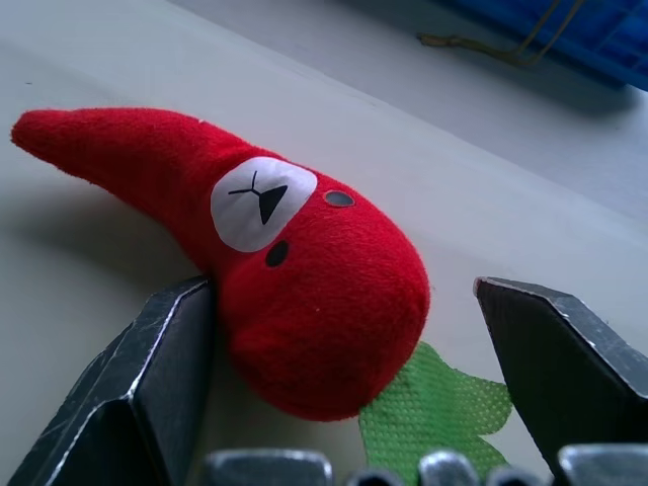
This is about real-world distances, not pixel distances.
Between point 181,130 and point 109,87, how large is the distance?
4.7 cm

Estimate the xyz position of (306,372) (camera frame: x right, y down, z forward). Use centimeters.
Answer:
(-0.2, 2.3, 7.2)

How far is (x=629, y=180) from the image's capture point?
19.0 centimetres

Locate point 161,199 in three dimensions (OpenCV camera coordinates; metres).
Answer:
(-0.040, -0.011, 0.101)

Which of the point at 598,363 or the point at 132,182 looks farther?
the point at 132,182

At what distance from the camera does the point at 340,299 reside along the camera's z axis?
7.4 centimetres

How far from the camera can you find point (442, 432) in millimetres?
91

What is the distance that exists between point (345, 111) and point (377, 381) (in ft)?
0.38

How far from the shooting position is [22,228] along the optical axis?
100 millimetres

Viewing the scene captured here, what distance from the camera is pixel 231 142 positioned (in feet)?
0.34

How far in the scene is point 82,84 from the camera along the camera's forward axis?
0.409ft

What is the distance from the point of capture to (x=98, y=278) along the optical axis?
99 mm

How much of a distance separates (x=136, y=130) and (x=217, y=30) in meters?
0.09

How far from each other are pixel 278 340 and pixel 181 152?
54 millimetres

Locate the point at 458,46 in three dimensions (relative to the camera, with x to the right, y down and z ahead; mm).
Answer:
(74, -106, 213)

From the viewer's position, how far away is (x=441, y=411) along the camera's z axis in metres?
0.09

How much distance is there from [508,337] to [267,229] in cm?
5.8

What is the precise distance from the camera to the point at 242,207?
93 millimetres

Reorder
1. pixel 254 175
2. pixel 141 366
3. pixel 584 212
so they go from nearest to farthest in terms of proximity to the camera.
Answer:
pixel 141 366 → pixel 254 175 → pixel 584 212

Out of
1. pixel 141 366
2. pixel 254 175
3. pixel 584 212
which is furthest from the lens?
pixel 584 212

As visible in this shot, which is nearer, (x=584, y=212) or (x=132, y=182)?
(x=132, y=182)

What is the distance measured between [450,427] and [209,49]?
0.15 meters

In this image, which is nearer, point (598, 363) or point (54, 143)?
point (598, 363)
